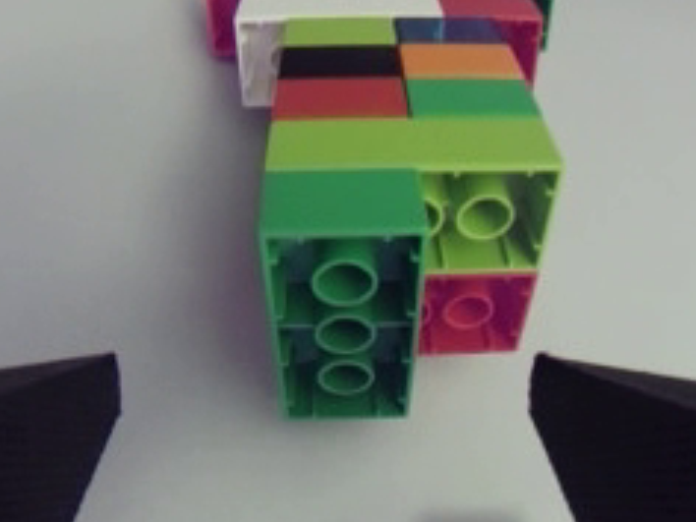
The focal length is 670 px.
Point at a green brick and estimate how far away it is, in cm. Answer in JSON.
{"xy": [473, 98], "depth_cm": 15.7}
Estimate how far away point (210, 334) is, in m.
0.184
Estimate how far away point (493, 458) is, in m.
0.181
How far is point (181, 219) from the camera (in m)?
0.204
